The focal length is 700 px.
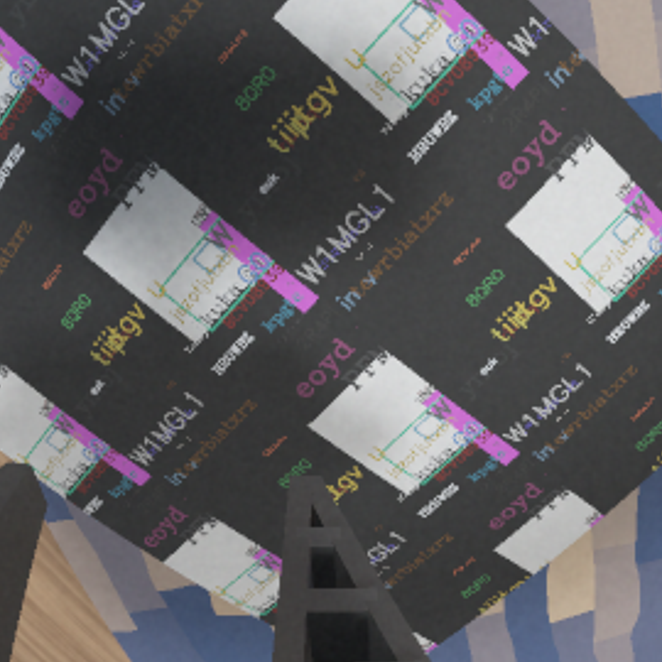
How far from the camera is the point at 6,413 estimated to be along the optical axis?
0.16m

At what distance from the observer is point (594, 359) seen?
0.15 m

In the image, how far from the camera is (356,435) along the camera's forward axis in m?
0.16

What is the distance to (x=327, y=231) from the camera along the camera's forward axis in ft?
0.47

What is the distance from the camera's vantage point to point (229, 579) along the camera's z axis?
18.3 cm

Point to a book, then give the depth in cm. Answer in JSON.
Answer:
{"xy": [236, 172], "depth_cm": 13.6}

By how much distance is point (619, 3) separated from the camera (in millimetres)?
137

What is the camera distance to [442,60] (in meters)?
0.13

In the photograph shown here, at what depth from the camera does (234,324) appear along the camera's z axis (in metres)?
0.15
